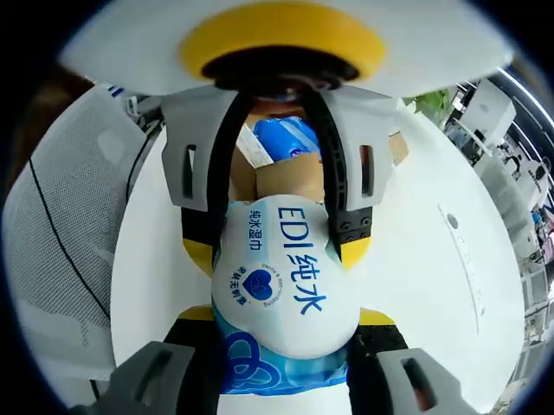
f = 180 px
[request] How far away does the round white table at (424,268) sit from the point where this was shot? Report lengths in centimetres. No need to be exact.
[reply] about 21 cm
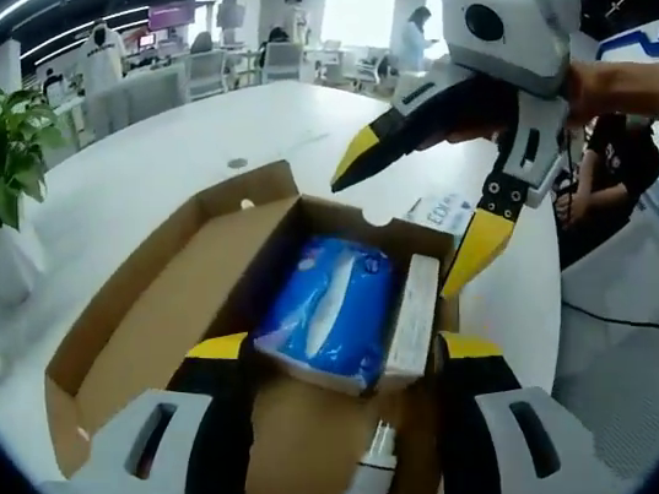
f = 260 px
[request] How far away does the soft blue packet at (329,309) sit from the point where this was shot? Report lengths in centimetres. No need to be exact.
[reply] about 19 cm
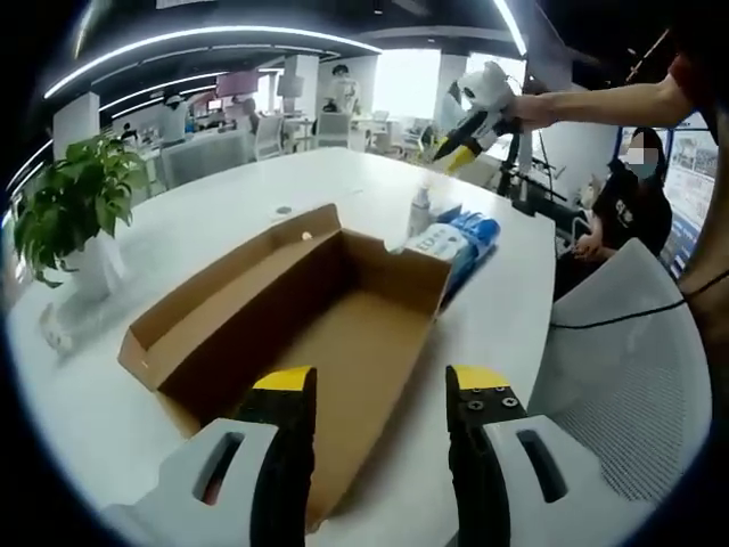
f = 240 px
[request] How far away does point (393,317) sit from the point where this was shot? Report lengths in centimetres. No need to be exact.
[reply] about 31 cm
